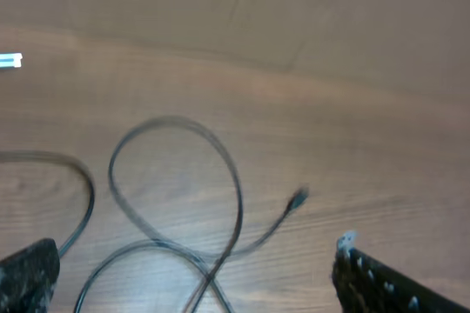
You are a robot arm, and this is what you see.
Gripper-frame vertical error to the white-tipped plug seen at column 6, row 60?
Move 2.4 cm up.
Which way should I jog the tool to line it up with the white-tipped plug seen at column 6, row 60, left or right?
For the white-tipped plug seen at column 6, row 60, it's left.
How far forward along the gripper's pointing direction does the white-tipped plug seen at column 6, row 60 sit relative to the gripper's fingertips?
The white-tipped plug seen at column 6, row 60: 32.1 cm.
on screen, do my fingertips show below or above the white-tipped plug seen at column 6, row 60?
The fingertips appear below the white-tipped plug seen at column 6, row 60 in the photo.
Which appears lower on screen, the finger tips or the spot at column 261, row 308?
The spot at column 261, row 308 is lower in the 2D image.
